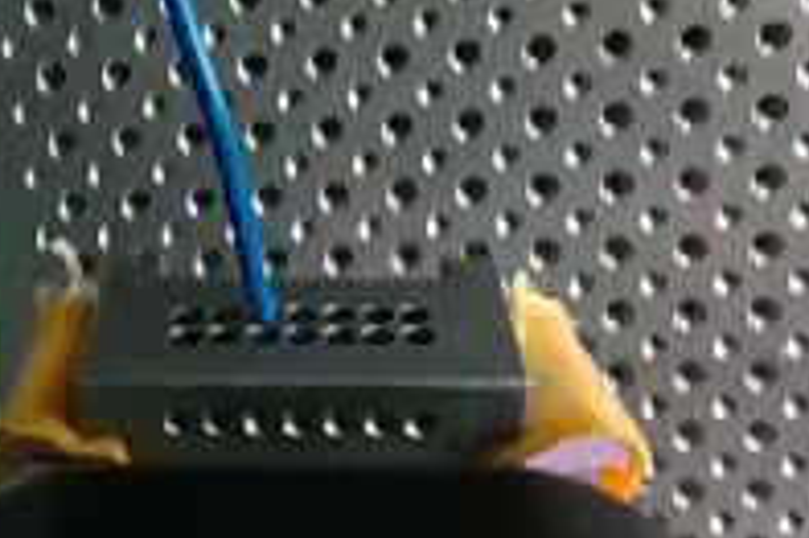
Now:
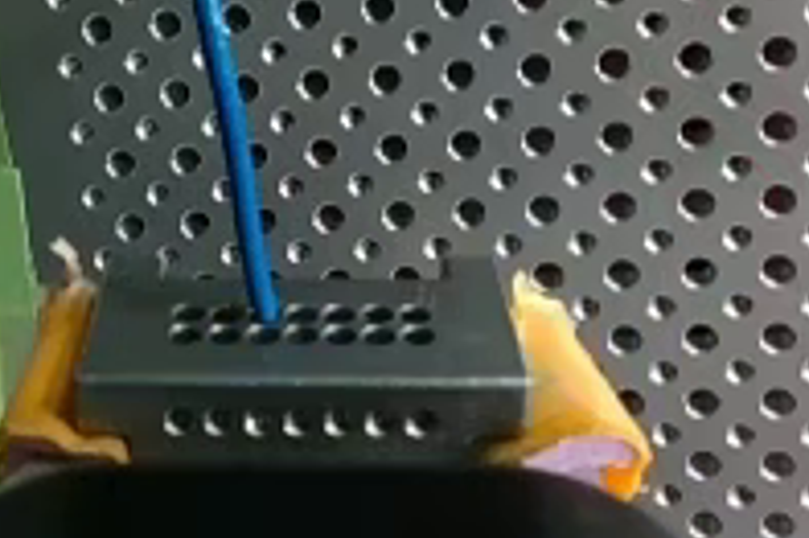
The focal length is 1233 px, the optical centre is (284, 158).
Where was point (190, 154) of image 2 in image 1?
[141, 196]
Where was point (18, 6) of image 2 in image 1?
out of view
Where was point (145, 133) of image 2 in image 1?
[97, 177]
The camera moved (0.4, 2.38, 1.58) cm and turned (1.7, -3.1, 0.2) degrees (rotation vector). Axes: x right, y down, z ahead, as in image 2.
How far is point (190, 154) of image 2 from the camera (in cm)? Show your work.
Match in image 1: (141, 196)
Lens distortion: small
With the camera's turn undone = (141, 196) rotated by (-1.7, 3.1, -0.2) degrees = (208, 233)
Parallax in y = 233 - 154 = 79 px
Pixels from centre = 233 - 158 = 75 px
Depth = (focal length * move down - pixels from centre * move ahead) / parallax = (1233 * 2.38 - 75 * 1.58) / 79 = (2934.54 - 118.5) / 79 = 2816.04 / 79 = 35.6 cm
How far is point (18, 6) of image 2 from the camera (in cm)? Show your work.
Match in image 1: out of view, so can't triangulate
Depth ≈ 35.0 cm
